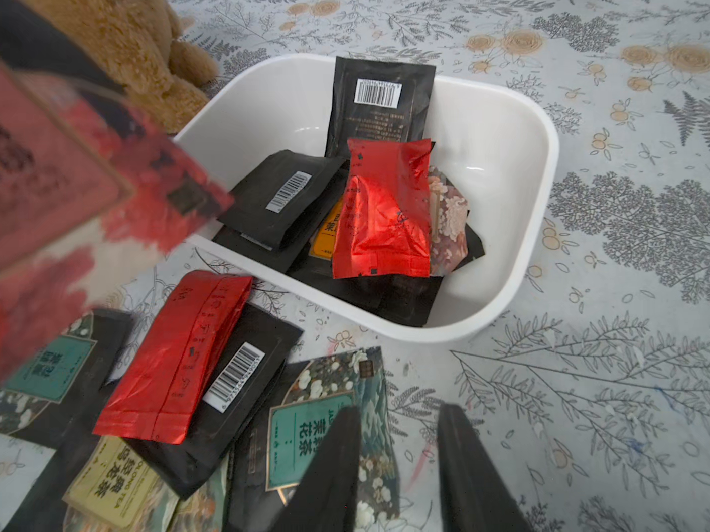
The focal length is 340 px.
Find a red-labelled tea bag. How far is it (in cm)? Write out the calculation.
Location: (385, 217)
Edges: (381, 275), (382, 141)
Apparent span = √((382 - 381)² + (275 - 141)²) = 134 px
True span ≈ 7.3 cm
Distance = focal length · true span / apparent span = 340 · 7.3 / 134 = 18.5 cm
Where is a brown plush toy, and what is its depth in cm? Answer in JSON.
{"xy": [124, 29], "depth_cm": 27.1}
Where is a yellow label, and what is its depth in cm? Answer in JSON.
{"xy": [114, 483], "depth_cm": 18.1}
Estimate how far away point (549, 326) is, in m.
0.201
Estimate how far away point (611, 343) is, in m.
0.191
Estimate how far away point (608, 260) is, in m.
0.216
